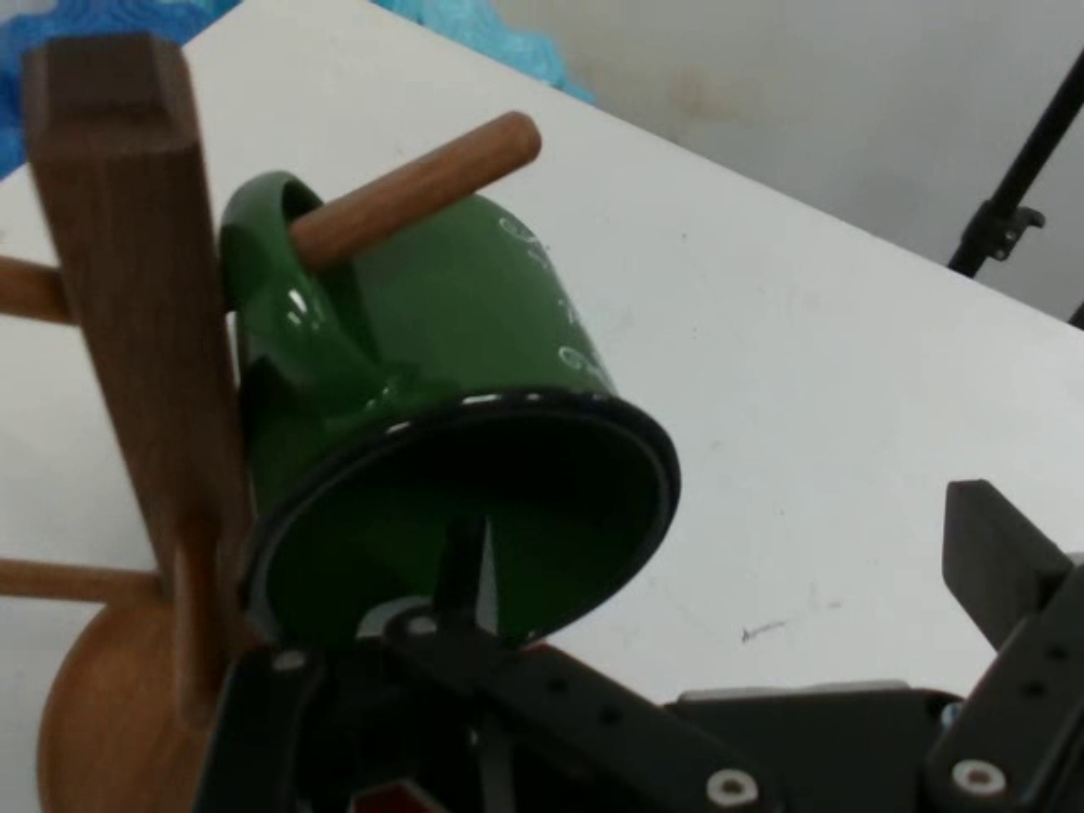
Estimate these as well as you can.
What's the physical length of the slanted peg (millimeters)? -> about 45 mm
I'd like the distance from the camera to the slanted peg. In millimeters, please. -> about 169 mm
